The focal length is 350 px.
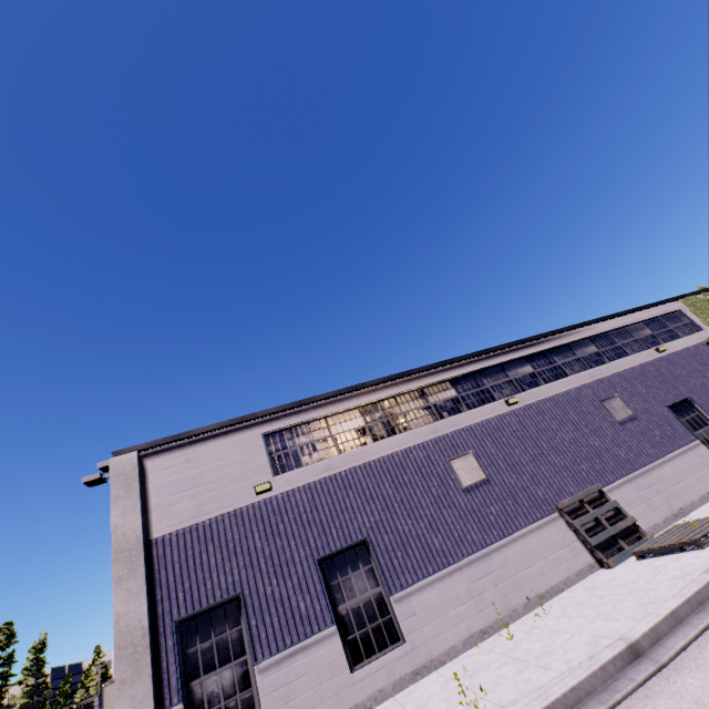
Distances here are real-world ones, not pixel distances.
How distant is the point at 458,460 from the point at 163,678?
9.33 meters

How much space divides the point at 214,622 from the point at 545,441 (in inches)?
454

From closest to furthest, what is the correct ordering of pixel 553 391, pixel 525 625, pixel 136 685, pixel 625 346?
pixel 136 685, pixel 525 625, pixel 553 391, pixel 625 346

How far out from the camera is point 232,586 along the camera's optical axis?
8.91 metres

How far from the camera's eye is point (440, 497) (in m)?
11.0

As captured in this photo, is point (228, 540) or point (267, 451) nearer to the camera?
point (228, 540)

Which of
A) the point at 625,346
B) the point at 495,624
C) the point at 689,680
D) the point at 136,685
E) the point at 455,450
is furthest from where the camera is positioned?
the point at 625,346

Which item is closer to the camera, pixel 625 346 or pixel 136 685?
pixel 136 685

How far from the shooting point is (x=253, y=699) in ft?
25.8

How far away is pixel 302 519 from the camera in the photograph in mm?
10070

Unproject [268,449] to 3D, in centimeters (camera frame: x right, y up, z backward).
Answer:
(-273, -301, -1127)

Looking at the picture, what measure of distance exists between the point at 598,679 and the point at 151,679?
28.1ft

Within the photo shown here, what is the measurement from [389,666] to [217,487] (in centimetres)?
623

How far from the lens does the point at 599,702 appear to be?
4.76m

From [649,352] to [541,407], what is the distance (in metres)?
7.29

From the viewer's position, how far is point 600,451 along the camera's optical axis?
504 inches

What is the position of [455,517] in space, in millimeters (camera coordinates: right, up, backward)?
(3054, -4923, -10680)

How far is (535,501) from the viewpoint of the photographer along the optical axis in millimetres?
11336

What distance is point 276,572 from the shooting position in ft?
30.2

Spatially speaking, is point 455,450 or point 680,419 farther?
point 680,419

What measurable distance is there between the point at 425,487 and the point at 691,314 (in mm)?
18279

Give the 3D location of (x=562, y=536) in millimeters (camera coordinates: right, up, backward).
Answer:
(6322, -5546, -10789)

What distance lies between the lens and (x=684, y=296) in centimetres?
1922
